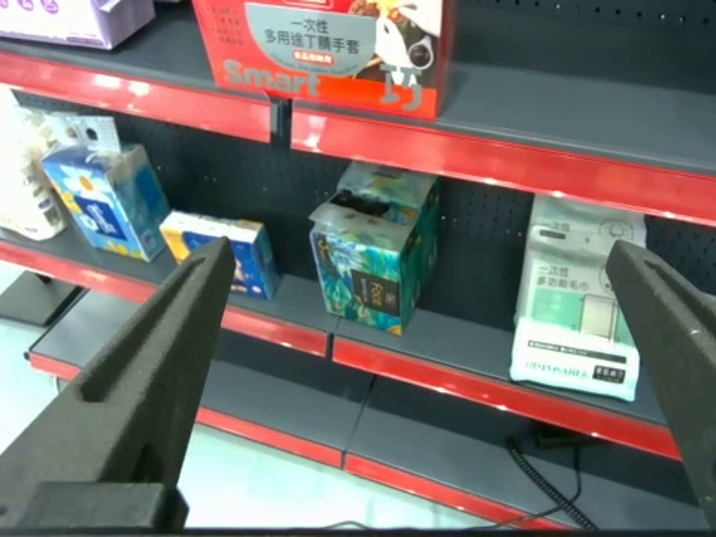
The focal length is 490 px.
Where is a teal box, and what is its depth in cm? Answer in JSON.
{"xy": [105, 181], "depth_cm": 71.7}
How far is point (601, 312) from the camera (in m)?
0.684
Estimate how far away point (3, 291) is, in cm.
136.1
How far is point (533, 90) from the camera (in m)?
0.486
